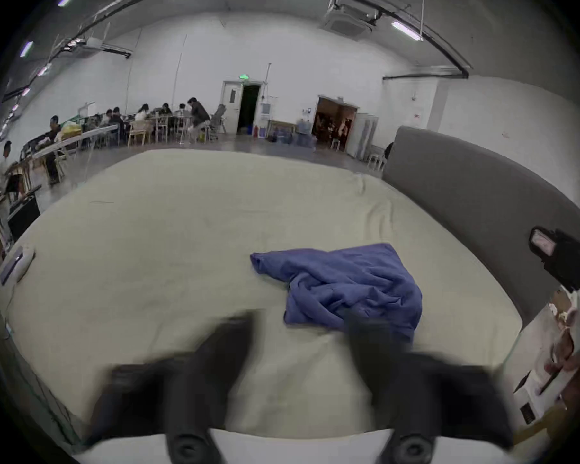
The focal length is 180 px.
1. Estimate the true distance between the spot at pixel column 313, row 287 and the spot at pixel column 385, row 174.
Roughly 141.1 centimetres
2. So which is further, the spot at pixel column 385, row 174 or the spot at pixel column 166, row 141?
The spot at pixel column 166, row 141
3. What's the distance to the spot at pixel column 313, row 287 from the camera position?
Roughly 28.9 centimetres
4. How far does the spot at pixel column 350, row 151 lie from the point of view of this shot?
Roughly 636.9 centimetres
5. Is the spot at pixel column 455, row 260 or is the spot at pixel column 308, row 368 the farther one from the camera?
The spot at pixel column 455, row 260
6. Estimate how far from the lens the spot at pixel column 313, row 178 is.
Roughly 94.8 centimetres
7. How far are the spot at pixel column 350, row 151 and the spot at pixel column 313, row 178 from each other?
Roughly 650.3 centimetres
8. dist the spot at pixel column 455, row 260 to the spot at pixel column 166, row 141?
Roughly 572.4 centimetres
